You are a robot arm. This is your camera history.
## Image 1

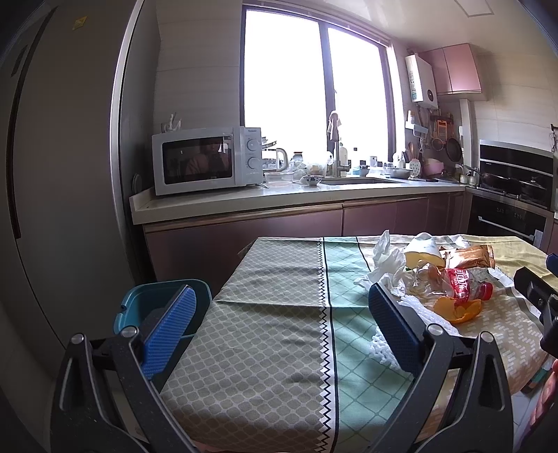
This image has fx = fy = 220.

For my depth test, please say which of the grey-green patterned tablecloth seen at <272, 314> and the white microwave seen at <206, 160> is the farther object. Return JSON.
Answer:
{"result": "white microwave"}
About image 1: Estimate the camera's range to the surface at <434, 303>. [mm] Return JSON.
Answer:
{"result_mm": 243}
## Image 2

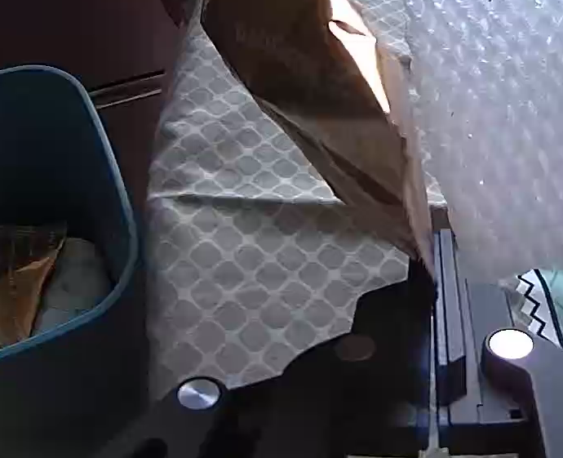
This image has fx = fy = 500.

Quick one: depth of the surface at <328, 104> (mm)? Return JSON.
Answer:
{"result_mm": 79}
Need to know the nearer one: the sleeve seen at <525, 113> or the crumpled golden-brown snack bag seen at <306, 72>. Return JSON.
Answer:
{"result": "crumpled golden-brown snack bag"}
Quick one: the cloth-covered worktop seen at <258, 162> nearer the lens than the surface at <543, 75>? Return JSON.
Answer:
{"result": false}
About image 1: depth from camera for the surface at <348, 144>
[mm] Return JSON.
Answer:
{"result_mm": 1429}
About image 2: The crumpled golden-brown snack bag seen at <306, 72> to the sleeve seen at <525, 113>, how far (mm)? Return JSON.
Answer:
{"result_mm": 106}
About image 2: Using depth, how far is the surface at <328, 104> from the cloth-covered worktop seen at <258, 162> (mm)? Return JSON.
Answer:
{"result_mm": 154}
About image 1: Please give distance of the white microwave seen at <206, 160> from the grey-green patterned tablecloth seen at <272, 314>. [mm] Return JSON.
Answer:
{"result_mm": 697}
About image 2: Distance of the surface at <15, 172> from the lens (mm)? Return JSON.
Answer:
{"result_mm": 354}
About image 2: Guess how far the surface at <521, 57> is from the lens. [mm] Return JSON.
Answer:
{"result_mm": 149}
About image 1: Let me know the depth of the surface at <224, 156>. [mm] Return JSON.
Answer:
{"result_mm": 800}
